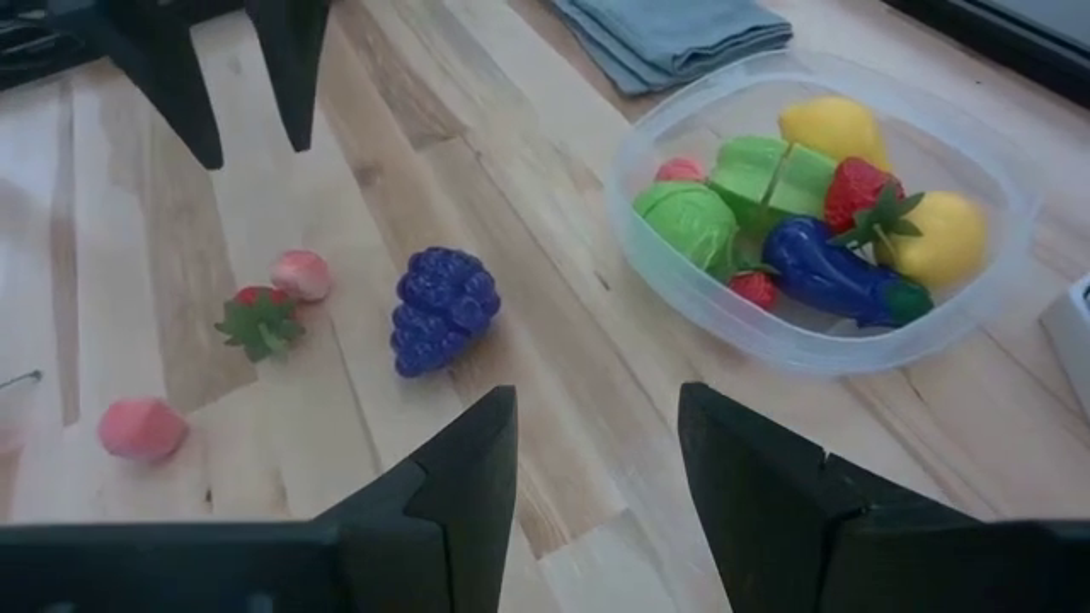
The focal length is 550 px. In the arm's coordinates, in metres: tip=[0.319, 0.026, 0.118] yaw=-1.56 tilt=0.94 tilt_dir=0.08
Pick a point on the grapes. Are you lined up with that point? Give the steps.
Grapes: pixel (443, 309)
Spot straight below the gripper: (603, 541)
Gap right in the picture ≈ -0.066 m
Gap up in the picture ≈ 0.093 m
Picture right, in the arm's axes = (cos(yaw), sin(yaw)) = (cos(-1.56), sin(-1.56)) = (0.011, -1.000)
Picture up, in the arm's axes = (-sin(yaw), cos(yaw)) = (1.000, 0.011)
Move = gap right · picture right + gap up · picture up = -0.066 · (0.011, -1.000) + 0.093 · (1.000, 0.011) = (0.092, 0.067) m
New position = tip + move = (0.319, 0.026) + (0.092, 0.067) = (0.411, 0.093) m
Distance to move = √(0.092² + 0.067²) = 0.114 m
Lined up (within 0.02 m)? 0.114 ≥ 0.02, so no
